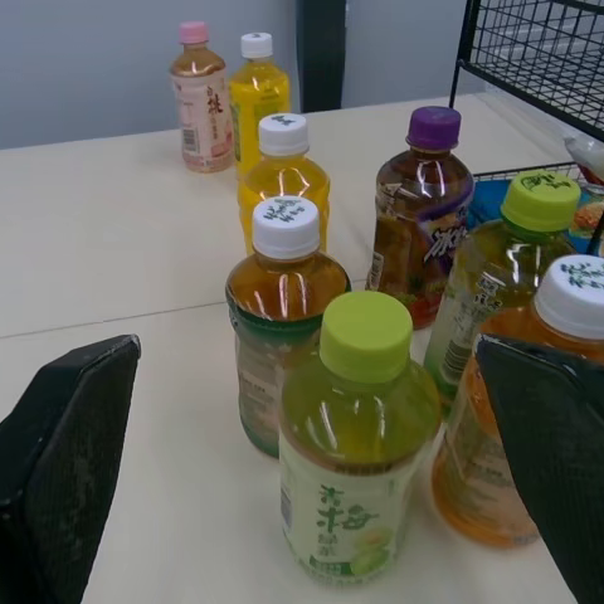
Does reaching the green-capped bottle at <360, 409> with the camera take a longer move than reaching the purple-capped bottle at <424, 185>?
no

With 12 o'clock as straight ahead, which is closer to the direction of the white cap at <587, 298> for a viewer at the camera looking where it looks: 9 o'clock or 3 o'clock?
3 o'clock

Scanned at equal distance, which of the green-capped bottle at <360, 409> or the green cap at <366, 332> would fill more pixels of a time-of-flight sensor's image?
the green-capped bottle

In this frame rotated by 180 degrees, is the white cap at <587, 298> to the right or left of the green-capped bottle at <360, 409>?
left

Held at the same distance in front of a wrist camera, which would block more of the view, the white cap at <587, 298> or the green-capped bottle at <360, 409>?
the green-capped bottle

